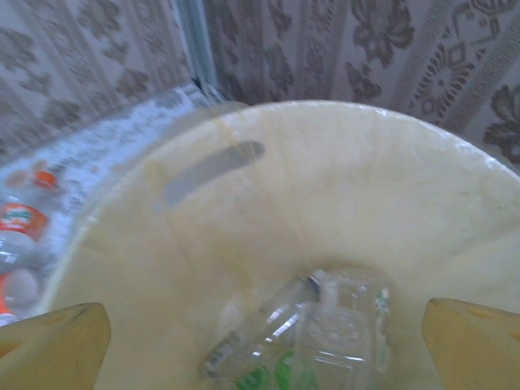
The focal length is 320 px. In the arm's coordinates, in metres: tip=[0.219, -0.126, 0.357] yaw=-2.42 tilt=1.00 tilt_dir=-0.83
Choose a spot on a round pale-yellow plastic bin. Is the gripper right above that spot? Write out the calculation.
Round pale-yellow plastic bin: at (325, 187)
Where the gripper would land: (275, 370)
Error right in the image ≈ 0.049 m
Error up in the image ≈ 0.129 m
Image right, in the arm's axes = (cos(yaw), sin(yaw)) = (cos(-2.42), sin(-2.42)) = (-0.751, -0.661)
Image up, in the arm's axes = (-sin(yaw), cos(yaw)) = (0.661, -0.751)
Move = error right × image right + error up × image up = 0.049 × (-0.751, -0.661) + 0.129 × (0.661, -0.751) = (0.048, -0.129) m
Goal = tip + move = (0.219, -0.126) + (0.048, -0.129) = (0.267, -0.255) m
Distance to move = √(0.048² + (-0.129)²) = 0.138 m
Lined up (within 0.02 m)? 0.138 ≥ 0.02, so no
